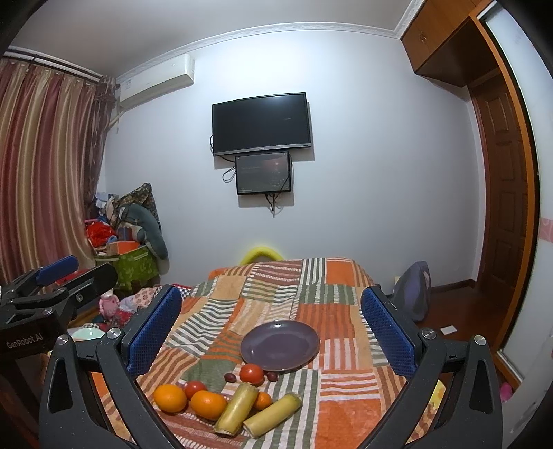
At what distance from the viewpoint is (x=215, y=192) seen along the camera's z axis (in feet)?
5.212

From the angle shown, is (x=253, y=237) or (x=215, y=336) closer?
(x=215, y=336)

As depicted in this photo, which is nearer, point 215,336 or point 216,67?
point 215,336

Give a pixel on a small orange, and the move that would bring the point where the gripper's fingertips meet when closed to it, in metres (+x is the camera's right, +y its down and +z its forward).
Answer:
(263, 401), offset (-0.012, 0.262, 0.154)

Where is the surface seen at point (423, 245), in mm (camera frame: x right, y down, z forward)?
(1263, 132, 1431)

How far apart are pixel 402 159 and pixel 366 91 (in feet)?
1.982

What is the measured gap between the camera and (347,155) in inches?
55.53

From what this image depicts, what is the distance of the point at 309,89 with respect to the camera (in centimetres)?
135.9

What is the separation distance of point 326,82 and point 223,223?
4.538ft

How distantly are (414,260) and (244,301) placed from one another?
4.889ft

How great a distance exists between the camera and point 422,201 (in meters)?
1.376

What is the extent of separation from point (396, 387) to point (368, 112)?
1.673 meters

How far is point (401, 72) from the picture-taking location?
1193 millimetres

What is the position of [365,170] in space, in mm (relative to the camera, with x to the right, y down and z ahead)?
(691, -430, 1411)

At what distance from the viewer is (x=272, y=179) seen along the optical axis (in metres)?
1.440

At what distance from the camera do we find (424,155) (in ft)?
4.294

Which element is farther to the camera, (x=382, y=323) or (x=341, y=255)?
(x=341, y=255)

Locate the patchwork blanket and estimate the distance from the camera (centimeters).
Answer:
(342, 345), 43.5 centimeters

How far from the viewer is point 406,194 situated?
4.560 ft
